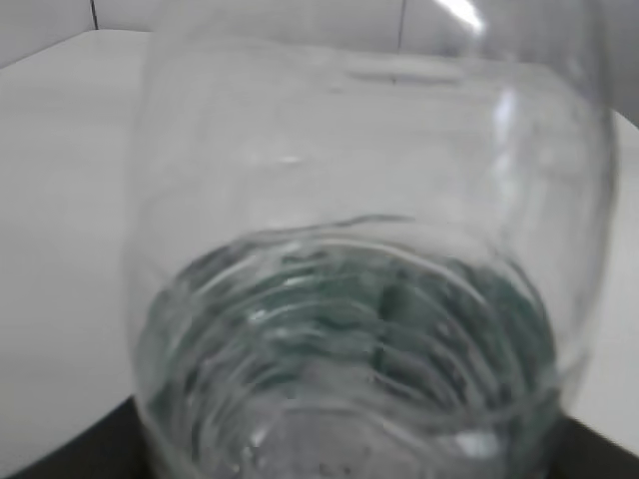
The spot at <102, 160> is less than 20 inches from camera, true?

yes

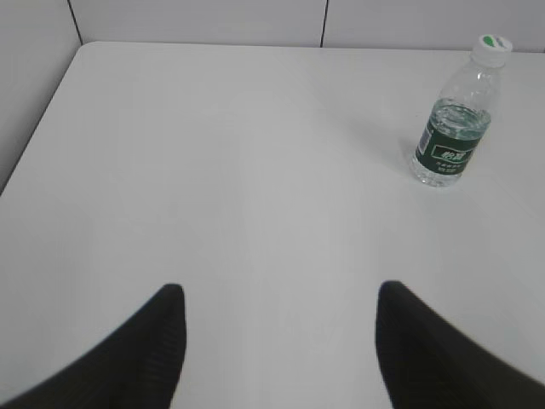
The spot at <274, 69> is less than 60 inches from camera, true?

yes

